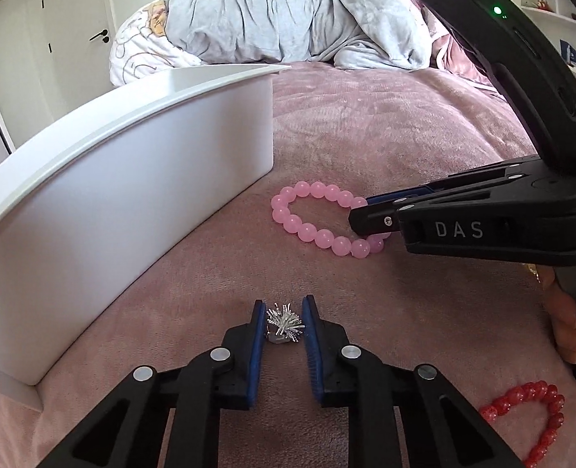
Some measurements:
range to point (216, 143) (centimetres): 15.1
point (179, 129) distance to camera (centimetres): 12.1
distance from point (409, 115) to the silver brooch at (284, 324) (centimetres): 30.0
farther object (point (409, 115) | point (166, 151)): point (409, 115)
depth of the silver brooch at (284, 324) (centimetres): 10.9
